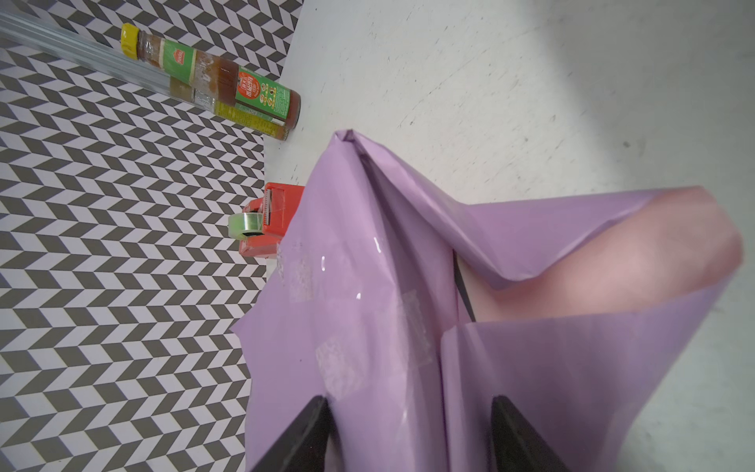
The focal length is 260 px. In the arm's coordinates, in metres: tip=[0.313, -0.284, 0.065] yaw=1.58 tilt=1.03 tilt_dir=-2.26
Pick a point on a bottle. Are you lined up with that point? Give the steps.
Bottle: at (245, 91)
Where the gripper would land if lowered straight down: (399, 404)
Error right in the picture ≈ -0.317 m
Error up in the picture ≈ 0.288 m
Picture right, in the arm's axes = (cos(yaw), sin(yaw)) = (cos(1.58), sin(1.58)) = (-0.009, 1.000)
Picture up, in the arm's axes = (-sin(yaw), cos(yaw)) = (-1.000, -0.009)
Move = error right · picture right + error up · picture up = -0.317 · (-0.009, 1.000) + 0.288 · (-1.000, -0.009) = (-0.285, -0.320) m
Goal = tip + move = (0.313, -0.284) + (-0.285, -0.320) = (0.028, -0.604) m
Length of the move = √((-0.285)² + (-0.320)²) = 0.429 m
Lined up (within 0.02 m)? 0.429 ≥ 0.02, so no
